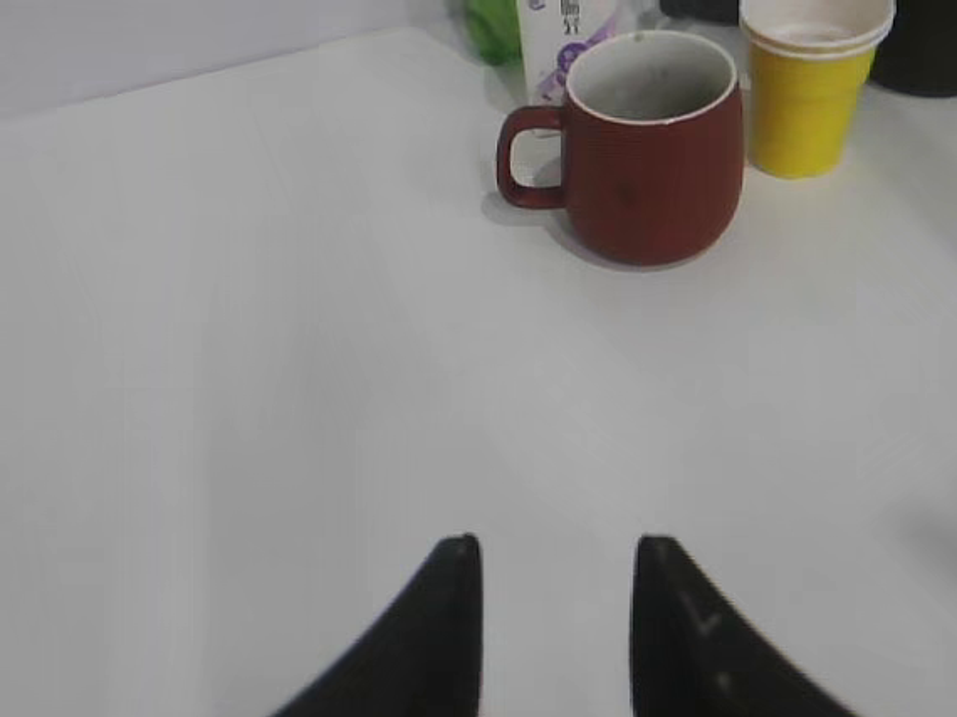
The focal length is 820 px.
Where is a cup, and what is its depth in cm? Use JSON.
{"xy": [655, 209], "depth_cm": 38.0}
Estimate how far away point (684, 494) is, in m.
0.32
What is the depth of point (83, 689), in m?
0.30
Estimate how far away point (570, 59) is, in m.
0.46
